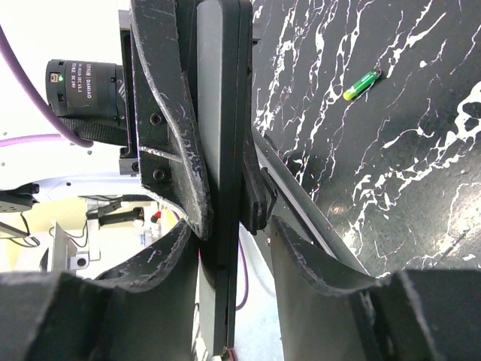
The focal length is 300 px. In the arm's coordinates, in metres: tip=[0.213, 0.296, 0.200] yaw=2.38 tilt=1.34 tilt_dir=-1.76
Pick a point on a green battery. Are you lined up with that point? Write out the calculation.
Green battery: pixel (371, 77)
Going straight down, the gripper lands at: (463, 216)
Error right in the picture ≈ -0.068 m
Error up in the picture ≈ 0.138 m
Picture right, in the arm's axes = (cos(yaw), sin(yaw)) = (cos(2.38), sin(2.38)) = (-0.724, 0.690)
Picture up, in the arm's axes = (-sin(yaw), cos(yaw)) = (-0.690, -0.724)
Move = error right × picture right + error up × picture up = -0.068 × (-0.724, 0.690) + 0.138 × (-0.690, -0.724) = (-0.046, -0.147) m
Goal = tip + move = (0.213, 0.296) + (-0.046, -0.147) = (0.167, 0.149) m
Distance to move = √((-0.046)² + (-0.147)²) = 0.154 m
Lined up (within 0.02 m)? 0.154 ≥ 0.02, so no
